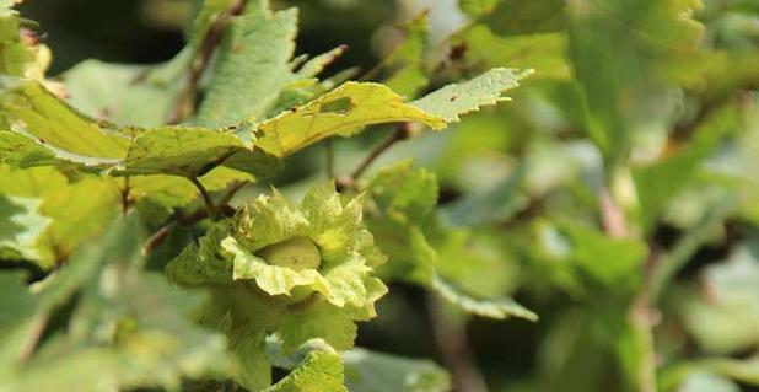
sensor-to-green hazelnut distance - 0.444 m.
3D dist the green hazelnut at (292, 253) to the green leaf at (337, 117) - 0.033 m.
